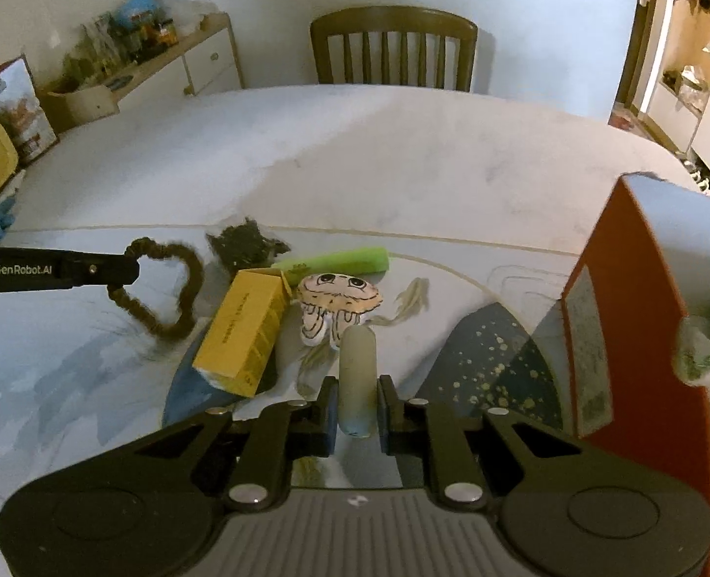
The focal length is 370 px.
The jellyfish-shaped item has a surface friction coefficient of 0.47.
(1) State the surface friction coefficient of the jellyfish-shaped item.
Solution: 0.47
(2) How far is the wooden chair at pixel (393, 21) from the pale cylindrical tube at pixel (358, 378)? Roughly is fine.
Solution: 39in.
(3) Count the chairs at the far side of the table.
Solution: One chair
(4) Which one is closer to the lens, the white table at pixel (360, 157) or the spot at (598, 107), in this image?
Solution: The white table at pixel (360, 157).
(5) What's the distance from my viewpoint to the sideboard at pixel (164, 68)? Roughly is fine.
Solution: 26in.
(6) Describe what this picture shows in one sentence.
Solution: A gripper holds a pale cylindrical object over a table with a small box, a green tube, a jellyfish-shaped item and other things on it, while another black gripper holds a fuzzy brown loop at the left.
(7) camera distance: the jellyfish plush at pixel (336, 302) less than the pale cylindrical tube at pixel (358, 378)?
Solution: No.
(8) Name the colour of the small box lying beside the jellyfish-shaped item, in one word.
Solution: Yellow
